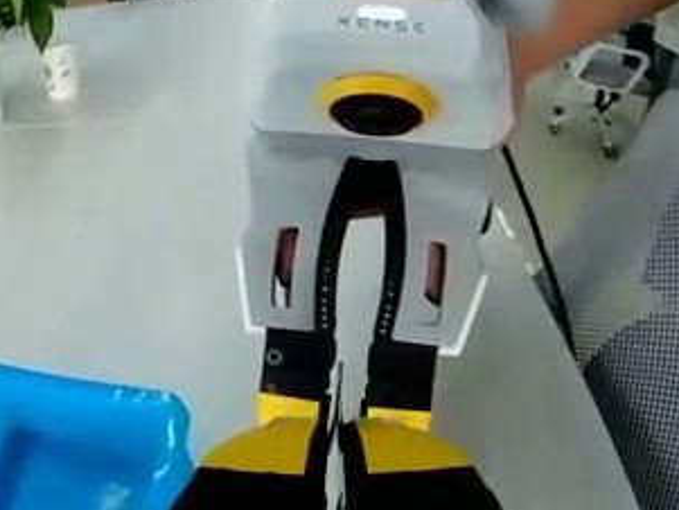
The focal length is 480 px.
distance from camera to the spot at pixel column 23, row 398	17.5 cm
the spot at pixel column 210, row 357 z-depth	25.3 cm
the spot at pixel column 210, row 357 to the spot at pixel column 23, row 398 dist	10.6 cm
